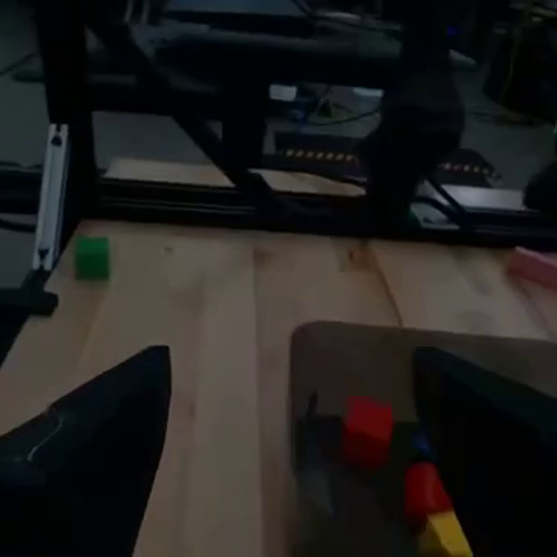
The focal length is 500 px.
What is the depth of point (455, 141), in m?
0.53
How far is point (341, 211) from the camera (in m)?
0.60
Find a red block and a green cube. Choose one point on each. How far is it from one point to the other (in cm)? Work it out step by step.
Red block: at (369, 424), depth ≈ 31.4 cm
Green cube: at (93, 246), depth ≈ 47.4 cm
Offset across the image ≈ 25.3 cm
Depth offset = 47.4 − 31.4 = 16.0 cm
Straight-line distance = √(offset across the image² + depth offset²) = √(25.3² + 16.0²) = 29.9 cm
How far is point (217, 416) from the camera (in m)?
0.36
